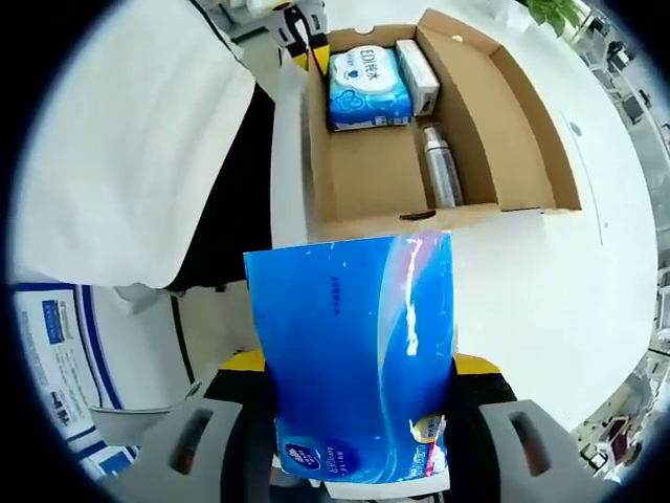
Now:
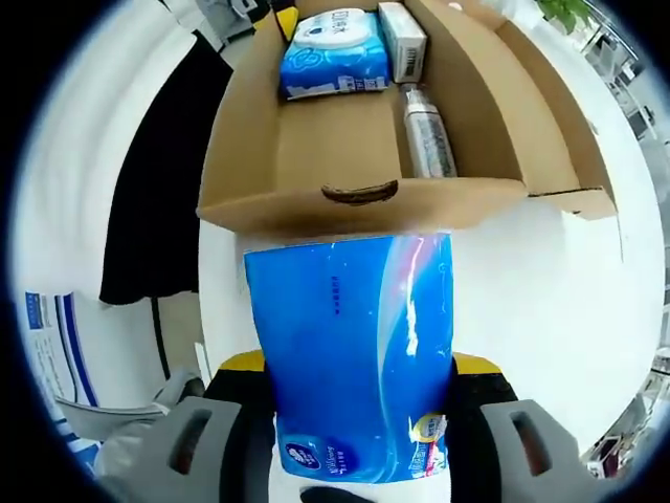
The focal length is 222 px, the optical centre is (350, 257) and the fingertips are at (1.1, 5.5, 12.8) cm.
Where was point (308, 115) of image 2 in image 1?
[352, 145]
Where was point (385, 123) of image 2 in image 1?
[411, 154]
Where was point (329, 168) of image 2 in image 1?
[374, 195]
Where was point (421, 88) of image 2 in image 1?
[435, 126]
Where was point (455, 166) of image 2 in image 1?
[461, 189]
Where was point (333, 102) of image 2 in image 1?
[370, 134]
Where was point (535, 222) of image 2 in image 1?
[520, 221]
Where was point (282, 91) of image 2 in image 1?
[330, 124]
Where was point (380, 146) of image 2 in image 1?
[408, 172]
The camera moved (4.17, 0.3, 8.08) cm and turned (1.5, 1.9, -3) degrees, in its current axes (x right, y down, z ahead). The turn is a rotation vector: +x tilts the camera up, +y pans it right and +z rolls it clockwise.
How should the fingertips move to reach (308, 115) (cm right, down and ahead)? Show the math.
In image 1: (352, 145)
Lens distortion: too large to triangulate
Estimated depth ≈ 18.1 cm
Right of the camera ≈ -4.1 cm
Down from the camera ≈ -13.7 cm
From the fingertips = (right, down, depth) − fingertips = (-4.1, -13.7, 18.1) − (1.1, 5.5, 12.8) = (-5.2, -19.2, 5.3) cm
Between the fingers? no
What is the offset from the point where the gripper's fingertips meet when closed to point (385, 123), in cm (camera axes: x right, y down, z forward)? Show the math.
In image 1: (411, 154)
Lens distortion: too large to triangulate
Estimated depth ≈ 17.4 cm
Right of the camera ≈ 3.2 cm
Down from the camera ≈ -12.2 cm
From the fingertips = (right, down, depth) − fingertips = (3.2, -12.2, 17.4) − (1.1, 5.5, 12.8) = (2.1, -17.7, 4.6) cm
Between the fingers? no
